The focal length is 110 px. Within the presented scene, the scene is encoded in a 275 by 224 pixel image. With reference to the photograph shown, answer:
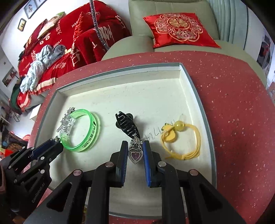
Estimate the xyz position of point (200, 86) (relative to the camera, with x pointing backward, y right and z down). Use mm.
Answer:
(-164, 122, -58)

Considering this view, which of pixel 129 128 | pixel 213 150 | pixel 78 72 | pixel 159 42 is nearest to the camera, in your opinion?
pixel 213 150

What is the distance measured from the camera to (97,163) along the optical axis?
0.132 meters

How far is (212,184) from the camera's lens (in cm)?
6.7

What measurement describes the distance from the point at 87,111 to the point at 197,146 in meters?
0.172

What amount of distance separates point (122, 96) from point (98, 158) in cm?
11.1

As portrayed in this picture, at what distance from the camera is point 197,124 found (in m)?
0.117

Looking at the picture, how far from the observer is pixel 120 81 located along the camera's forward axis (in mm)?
195

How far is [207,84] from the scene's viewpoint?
0.534ft

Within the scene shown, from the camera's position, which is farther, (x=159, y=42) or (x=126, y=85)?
(x=159, y=42)

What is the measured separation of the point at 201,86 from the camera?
165mm

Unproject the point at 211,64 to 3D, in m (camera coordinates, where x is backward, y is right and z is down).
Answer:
(-0.189, 0.194, -0.133)

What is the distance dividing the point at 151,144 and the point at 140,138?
0.053 feet

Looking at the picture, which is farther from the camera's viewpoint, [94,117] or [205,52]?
[205,52]

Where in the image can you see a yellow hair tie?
(182, 143)

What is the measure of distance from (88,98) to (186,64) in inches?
9.17

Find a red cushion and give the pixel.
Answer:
(178,29)

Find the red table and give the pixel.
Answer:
[232, 96]

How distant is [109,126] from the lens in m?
0.157

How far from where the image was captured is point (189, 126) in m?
0.126
